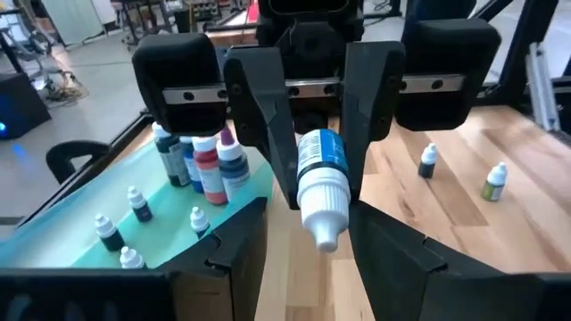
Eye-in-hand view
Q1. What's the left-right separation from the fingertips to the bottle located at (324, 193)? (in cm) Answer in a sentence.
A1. That's 0.1 centimetres to the right.

